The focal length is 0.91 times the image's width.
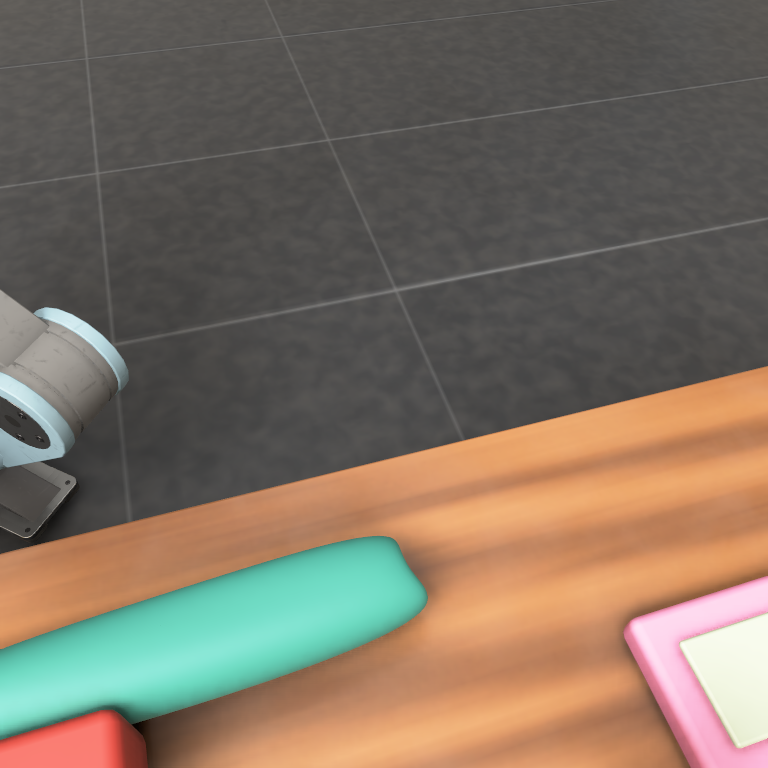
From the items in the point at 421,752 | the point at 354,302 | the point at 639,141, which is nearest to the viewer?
the point at 421,752

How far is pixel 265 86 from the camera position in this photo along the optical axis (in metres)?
2.053

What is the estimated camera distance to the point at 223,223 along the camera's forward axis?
5.453 feet

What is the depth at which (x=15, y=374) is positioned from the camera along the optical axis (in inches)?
28.61

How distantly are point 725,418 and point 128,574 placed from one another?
1.145ft

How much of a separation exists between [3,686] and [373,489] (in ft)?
0.626

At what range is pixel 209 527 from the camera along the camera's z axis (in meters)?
0.367

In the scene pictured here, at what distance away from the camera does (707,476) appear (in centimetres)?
39.6

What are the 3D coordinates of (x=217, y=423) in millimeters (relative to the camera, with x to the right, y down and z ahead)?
(-310, 74, 1305)

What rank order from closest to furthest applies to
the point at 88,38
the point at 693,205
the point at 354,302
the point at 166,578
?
the point at 166,578, the point at 354,302, the point at 693,205, the point at 88,38

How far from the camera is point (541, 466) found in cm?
39.7

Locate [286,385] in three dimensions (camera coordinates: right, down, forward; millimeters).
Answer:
(-190, 3, 1366)

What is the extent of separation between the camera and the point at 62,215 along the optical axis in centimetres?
166.2

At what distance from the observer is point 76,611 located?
1.108 feet

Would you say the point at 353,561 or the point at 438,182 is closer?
the point at 353,561

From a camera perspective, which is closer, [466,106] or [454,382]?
[454,382]

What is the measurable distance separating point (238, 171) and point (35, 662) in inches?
65.69

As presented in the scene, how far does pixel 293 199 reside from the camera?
1727 mm

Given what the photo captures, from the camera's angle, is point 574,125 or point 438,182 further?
point 574,125

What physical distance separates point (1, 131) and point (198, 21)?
78.2cm

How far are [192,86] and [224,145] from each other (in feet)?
1.059

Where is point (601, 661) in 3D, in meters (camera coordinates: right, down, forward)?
(0.103, 0.131, 0.331)

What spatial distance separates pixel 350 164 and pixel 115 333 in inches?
30.12
